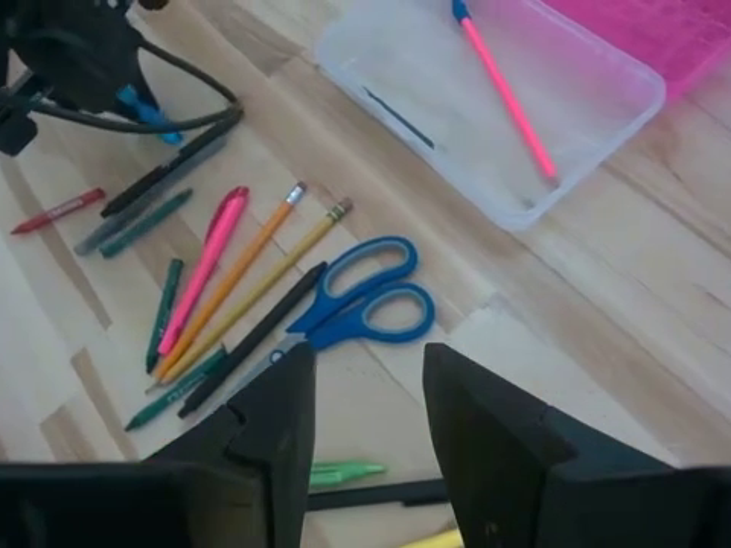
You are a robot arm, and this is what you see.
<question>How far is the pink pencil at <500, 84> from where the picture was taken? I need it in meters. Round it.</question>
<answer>0.37 m</answer>
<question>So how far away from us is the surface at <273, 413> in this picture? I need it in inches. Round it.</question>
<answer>3 in</answer>
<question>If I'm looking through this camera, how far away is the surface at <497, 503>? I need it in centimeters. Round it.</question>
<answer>7 cm</answer>
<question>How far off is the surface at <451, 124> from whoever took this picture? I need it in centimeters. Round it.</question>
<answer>37 cm</answer>
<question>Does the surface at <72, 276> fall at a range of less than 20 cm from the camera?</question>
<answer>No</answer>
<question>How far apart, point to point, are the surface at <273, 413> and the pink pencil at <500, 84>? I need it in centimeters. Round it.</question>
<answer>36 cm</answer>
